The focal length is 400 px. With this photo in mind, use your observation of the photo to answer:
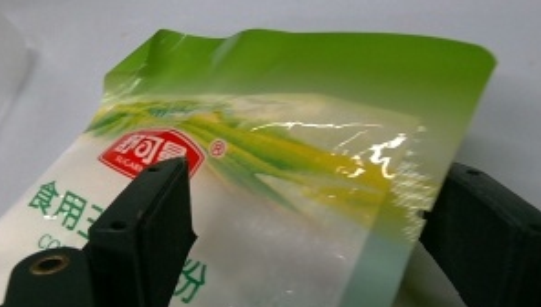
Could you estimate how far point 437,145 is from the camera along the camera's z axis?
9.1 centimetres

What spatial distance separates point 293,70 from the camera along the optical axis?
0.403ft

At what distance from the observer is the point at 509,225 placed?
0.067 meters

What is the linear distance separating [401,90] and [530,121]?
0.059 m

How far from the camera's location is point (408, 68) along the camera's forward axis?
0.344ft

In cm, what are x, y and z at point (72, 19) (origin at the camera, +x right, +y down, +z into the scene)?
(-11.0, -7.5, 22.4)

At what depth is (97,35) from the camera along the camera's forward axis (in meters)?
0.212

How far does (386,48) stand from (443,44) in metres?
0.015

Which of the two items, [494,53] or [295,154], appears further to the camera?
[494,53]

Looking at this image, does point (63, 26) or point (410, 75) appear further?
point (63, 26)

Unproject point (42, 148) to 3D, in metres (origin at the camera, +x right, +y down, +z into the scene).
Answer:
(-0.108, -0.002, 0.188)

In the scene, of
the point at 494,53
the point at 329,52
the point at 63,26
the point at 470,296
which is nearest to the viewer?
the point at 470,296

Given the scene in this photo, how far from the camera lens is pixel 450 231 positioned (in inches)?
3.34

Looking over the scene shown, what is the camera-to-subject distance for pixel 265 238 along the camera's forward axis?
99 mm

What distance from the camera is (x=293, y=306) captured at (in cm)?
9.1

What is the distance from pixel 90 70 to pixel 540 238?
0.658 ft

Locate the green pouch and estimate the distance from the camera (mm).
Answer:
[271,227], 99 mm
